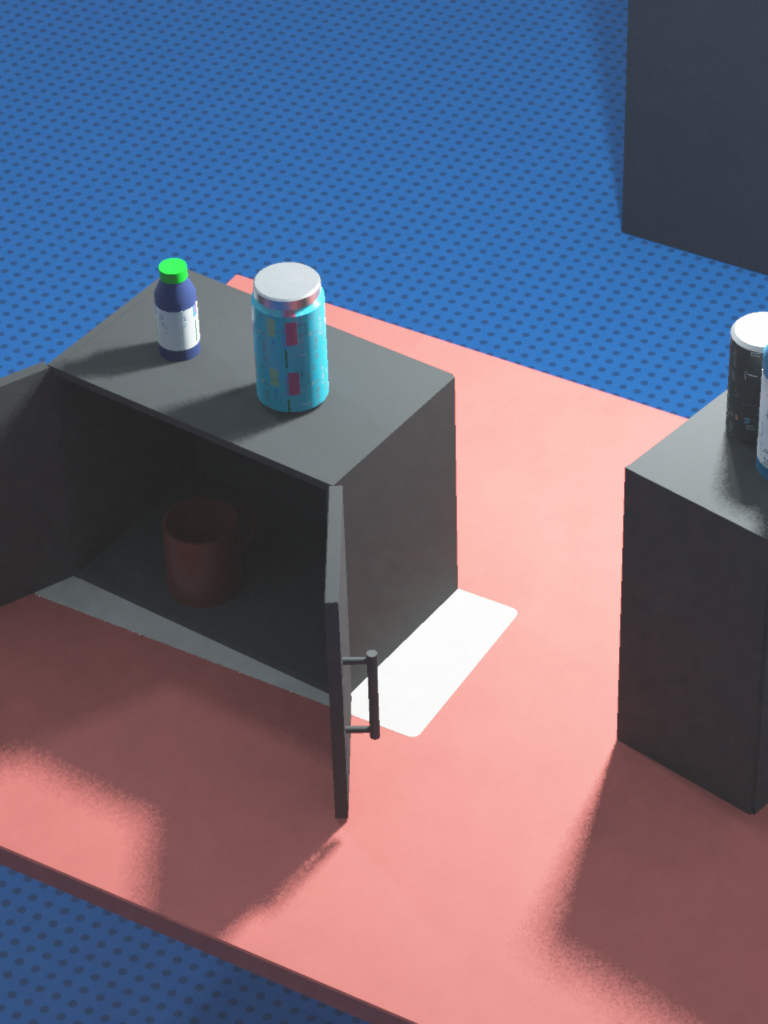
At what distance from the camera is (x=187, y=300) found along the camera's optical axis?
10.773 ft

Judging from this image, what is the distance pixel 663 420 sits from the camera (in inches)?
146.47

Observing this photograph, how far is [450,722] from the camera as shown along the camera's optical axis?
331.4 centimetres

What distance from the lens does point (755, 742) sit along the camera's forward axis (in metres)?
3.13

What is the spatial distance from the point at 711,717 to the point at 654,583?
0.525ft

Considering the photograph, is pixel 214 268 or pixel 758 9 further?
pixel 214 268

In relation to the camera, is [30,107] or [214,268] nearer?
[214,268]

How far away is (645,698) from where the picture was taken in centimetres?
321.6

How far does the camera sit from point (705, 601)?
306.8 centimetres

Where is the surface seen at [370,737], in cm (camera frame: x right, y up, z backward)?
(-1.4, -23.4, -316.2)

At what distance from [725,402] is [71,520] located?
31.12 inches

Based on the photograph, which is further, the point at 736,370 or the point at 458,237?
the point at 458,237

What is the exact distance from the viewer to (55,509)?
3445 millimetres

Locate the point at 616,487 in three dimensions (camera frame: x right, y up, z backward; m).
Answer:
(0.276, 0.029, -3.622)

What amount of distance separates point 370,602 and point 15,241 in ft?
6.83

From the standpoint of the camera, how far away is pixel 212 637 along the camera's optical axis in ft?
11.24

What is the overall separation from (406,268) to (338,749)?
2100mm
